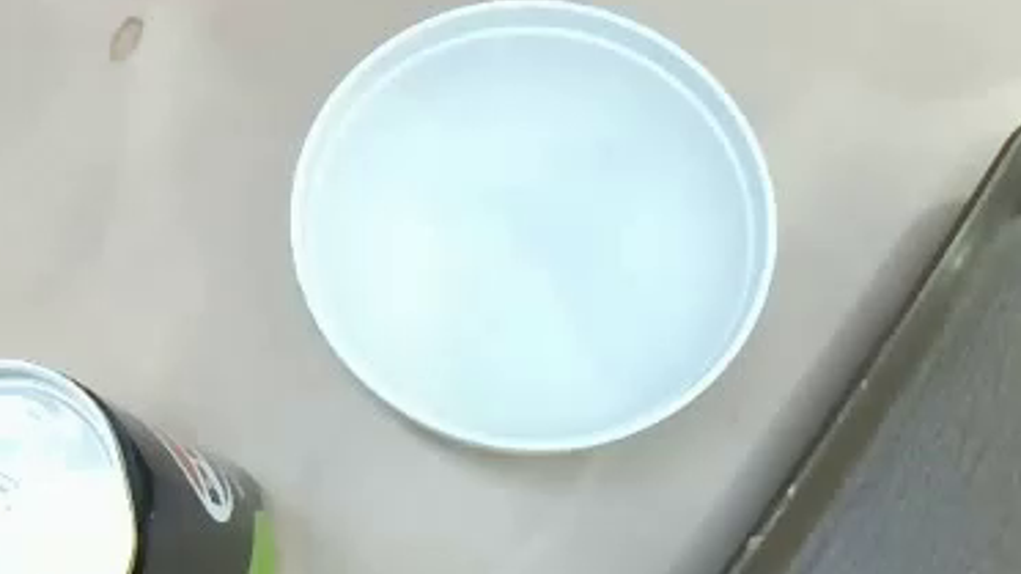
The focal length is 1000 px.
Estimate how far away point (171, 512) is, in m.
0.16
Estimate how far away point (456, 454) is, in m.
0.26
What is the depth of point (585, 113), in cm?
27.2
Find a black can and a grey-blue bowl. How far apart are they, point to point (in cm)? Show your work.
Black can: pixel (31, 525), depth: about 13.7 cm
Grey-blue bowl: pixel (533, 223), depth: about 27.6 cm
Difference in the image plane: about 10.0 cm
Depth difference = 27.6 - 13.7 = 13.9 cm
Straight-line distance = sqrt(difference in the image plane^2 + depth difference^2) = sqrt(10.0^2 + 13.9^2) = 17.1 cm
